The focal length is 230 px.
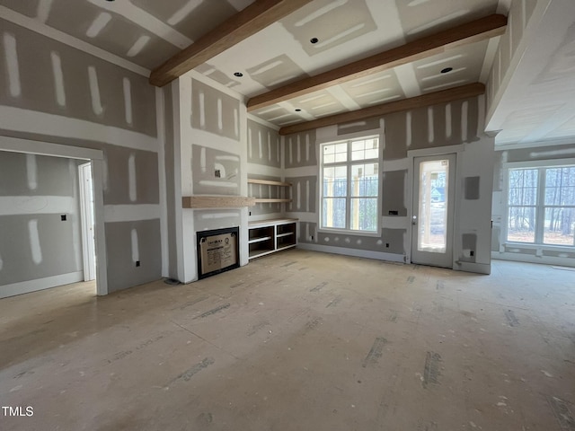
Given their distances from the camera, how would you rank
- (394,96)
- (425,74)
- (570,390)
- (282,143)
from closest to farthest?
1. (570,390)
2. (425,74)
3. (394,96)
4. (282,143)

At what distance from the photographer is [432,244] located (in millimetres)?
4762

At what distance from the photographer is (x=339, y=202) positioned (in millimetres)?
5926

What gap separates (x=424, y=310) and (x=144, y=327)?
318cm

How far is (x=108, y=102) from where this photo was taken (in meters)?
3.33

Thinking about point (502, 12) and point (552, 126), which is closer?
point (502, 12)

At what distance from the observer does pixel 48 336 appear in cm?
231

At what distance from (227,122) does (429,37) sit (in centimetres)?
324

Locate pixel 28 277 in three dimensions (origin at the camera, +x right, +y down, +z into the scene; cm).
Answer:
(-371, 89, 336)

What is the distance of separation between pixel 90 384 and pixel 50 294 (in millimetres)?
2551

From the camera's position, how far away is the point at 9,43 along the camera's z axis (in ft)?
8.46

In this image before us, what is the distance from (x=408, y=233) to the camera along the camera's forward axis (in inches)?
193

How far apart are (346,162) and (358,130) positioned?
2.53 ft

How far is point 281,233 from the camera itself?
616cm

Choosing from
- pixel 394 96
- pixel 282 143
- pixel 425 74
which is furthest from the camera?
pixel 282 143

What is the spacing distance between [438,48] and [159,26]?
3.35 metres

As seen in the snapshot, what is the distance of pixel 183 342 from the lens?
2.20m

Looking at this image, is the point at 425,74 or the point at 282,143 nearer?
the point at 425,74

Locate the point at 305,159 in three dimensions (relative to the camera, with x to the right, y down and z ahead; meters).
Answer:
(0.47, -1.50, 6.25)

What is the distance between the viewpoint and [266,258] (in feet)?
18.0

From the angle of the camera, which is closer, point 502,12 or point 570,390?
point 570,390

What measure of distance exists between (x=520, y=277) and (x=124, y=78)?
715cm

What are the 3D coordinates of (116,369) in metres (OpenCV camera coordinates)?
(-1.35, 1.21, 1.85)
